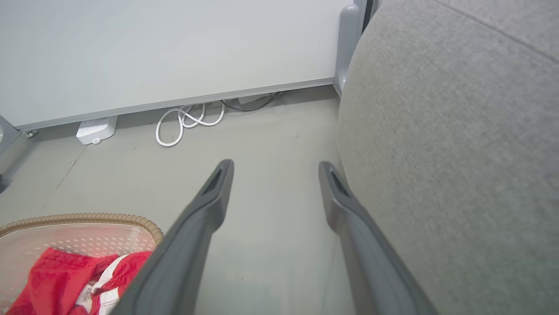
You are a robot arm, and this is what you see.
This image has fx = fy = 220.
The estimated depth of pixel (485,51) from the camera is 107 millimeters.
The picture puts the power strip located at (96,129) at a depth of 592 millimeters.
Along the camera's viewing axis, the seat located at (459,153) is 109 millimeters out.
As for pixel (358,256) and pixel (155,47), the farther away is pixel (155,47).
The z-distance from the camera to pixel (489,137) is 96 millimeters.
Relative to the camera, pixel (255,79) sits at a depth of 534 millimeters.
